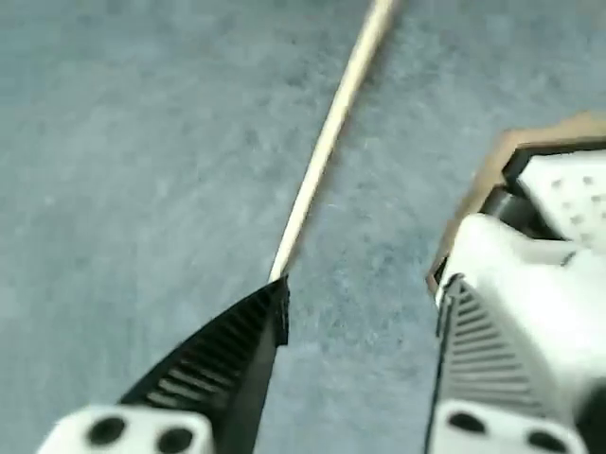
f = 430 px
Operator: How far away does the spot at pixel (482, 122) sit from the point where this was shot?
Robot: 17.1 cm
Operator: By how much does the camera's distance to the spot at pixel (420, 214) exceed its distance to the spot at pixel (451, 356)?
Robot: 9.2 cm
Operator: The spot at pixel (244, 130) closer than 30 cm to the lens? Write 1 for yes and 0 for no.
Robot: 1
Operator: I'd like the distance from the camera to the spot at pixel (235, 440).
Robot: 8.7 cm
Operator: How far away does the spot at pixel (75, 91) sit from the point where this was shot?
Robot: 17.5 cm
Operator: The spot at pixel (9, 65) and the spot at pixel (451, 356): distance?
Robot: 19.4 cm
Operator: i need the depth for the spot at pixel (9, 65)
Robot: 17.3 cm
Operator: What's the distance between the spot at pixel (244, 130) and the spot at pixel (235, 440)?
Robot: 12.3 cm
